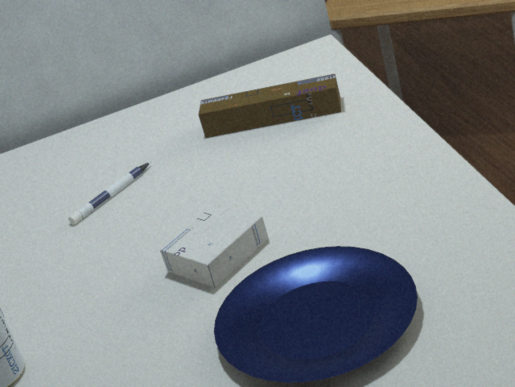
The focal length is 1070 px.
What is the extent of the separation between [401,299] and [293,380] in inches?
5.73

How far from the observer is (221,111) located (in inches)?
57.31

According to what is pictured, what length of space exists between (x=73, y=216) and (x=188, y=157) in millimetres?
181

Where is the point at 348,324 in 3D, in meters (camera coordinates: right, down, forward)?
(0.091, 0.131, 1.070)

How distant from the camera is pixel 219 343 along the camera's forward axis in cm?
107.5

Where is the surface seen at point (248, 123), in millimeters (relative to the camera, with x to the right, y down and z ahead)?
(-13, -96, 1464)

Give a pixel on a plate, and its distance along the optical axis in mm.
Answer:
[315, 314], 1096 mm

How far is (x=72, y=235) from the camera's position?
4.434ft

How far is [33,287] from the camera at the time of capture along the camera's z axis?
4.175 ft

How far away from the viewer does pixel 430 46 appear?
9.929ft

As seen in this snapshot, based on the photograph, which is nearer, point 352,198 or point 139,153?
point 352,198

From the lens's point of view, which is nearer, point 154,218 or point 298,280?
point 298,280

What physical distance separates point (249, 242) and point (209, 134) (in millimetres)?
303

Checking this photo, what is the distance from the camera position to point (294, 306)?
1.114 meters

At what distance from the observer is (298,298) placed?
3.689ft

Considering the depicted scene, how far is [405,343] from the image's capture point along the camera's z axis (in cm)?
103.3

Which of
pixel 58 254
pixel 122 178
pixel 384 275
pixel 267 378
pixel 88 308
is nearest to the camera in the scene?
pixel 267 378

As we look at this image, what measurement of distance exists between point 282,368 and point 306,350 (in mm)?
39
